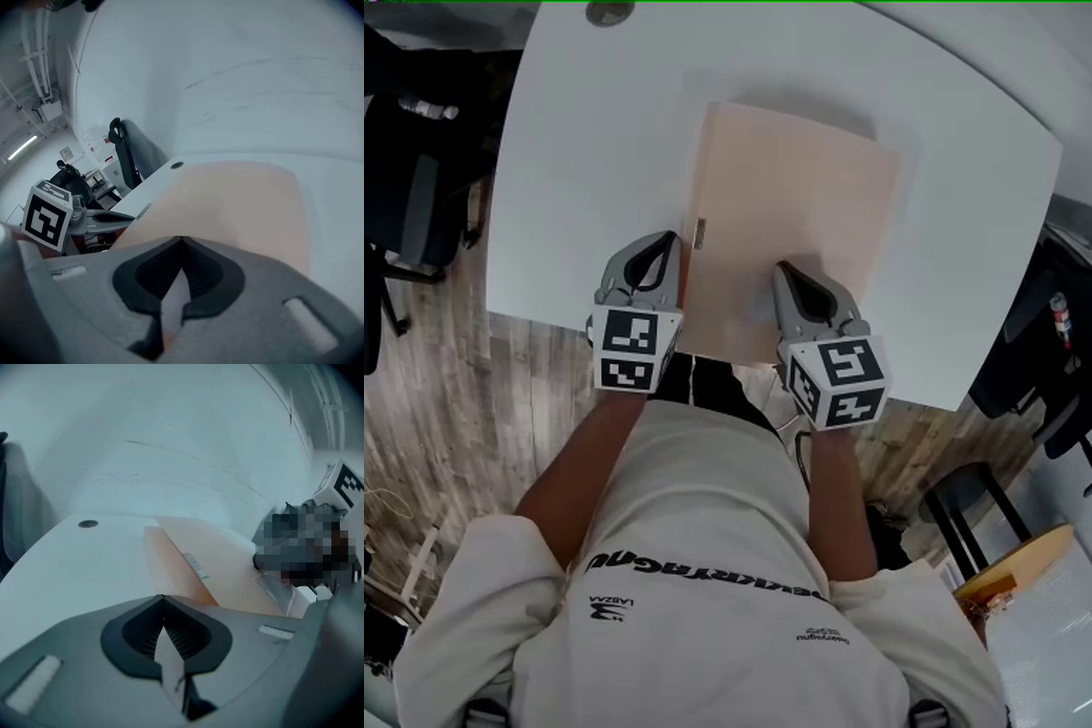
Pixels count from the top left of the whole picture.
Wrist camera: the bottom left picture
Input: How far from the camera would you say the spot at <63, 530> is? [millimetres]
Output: The depth is 204 mm.
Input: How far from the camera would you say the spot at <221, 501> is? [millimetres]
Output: The depth is 599 mm.
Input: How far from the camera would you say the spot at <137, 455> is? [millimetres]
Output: The depth is 318 mm.
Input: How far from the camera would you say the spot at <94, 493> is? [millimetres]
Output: The depth is 318 mm.
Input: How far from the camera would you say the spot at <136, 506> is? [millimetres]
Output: The depth is 423 mm.
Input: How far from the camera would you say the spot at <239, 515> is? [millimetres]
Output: The depth is 719 mm.
